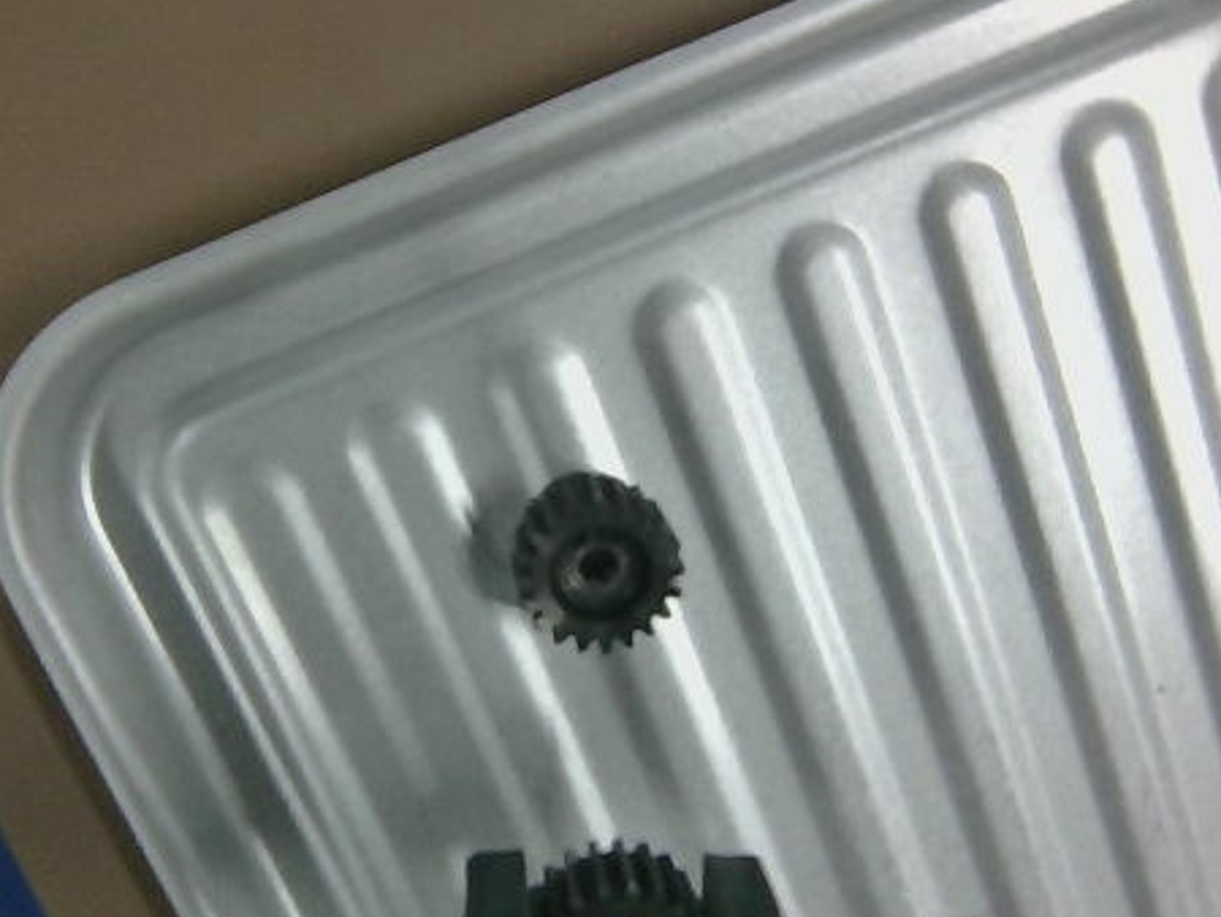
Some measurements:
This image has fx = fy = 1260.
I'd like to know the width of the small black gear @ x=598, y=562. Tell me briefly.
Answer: Around 2.1 centimetres, I'd say.
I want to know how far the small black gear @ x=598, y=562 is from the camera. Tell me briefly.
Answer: Estimated at 16.3 centimetres.
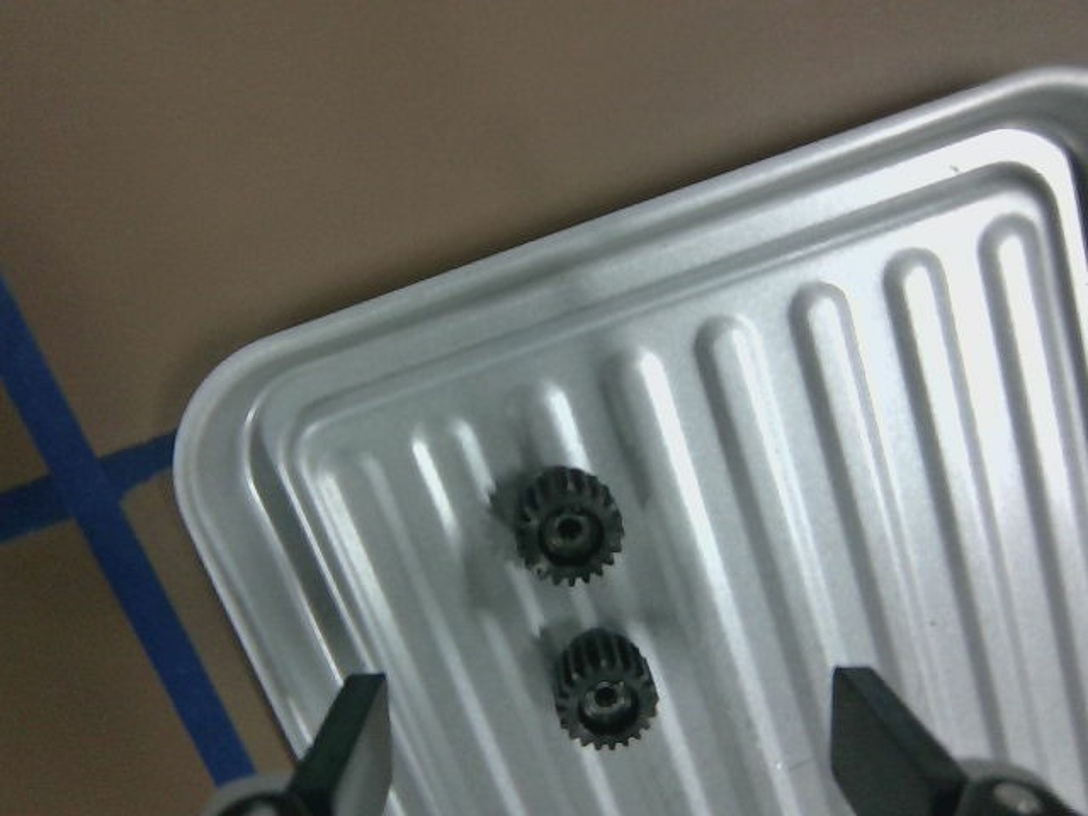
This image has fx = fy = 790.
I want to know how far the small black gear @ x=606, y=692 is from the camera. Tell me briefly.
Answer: Estimated at 16.8 centimetres.
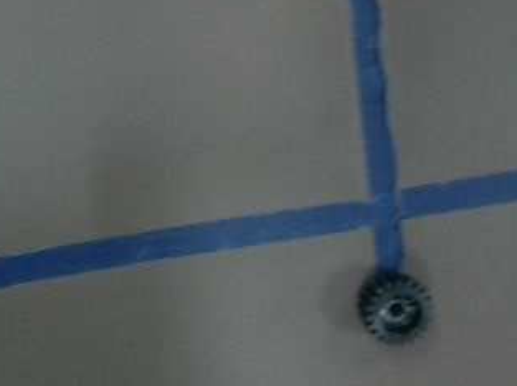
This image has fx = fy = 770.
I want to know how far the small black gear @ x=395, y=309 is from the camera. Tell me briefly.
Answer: Estimated at 25.5 centimetres.
